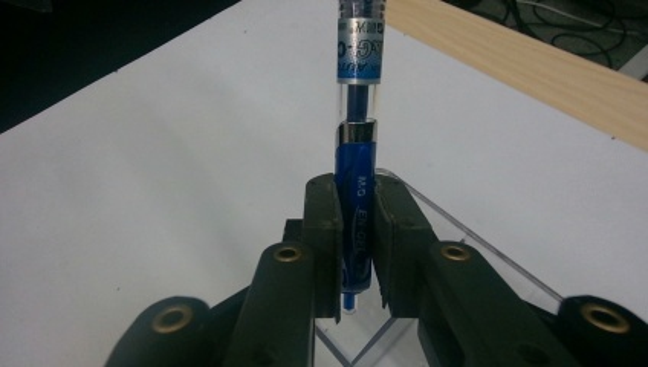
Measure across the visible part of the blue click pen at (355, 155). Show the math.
Real size ~ 1.1 cm
Edge pixels: (337, 155), (375, 157)
Apparent size = sqrt((375 - 337)**2 + (157 - 155)**2) = 38 px
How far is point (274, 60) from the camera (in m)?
0.335
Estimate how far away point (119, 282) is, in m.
0.226
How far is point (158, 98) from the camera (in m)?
0.325
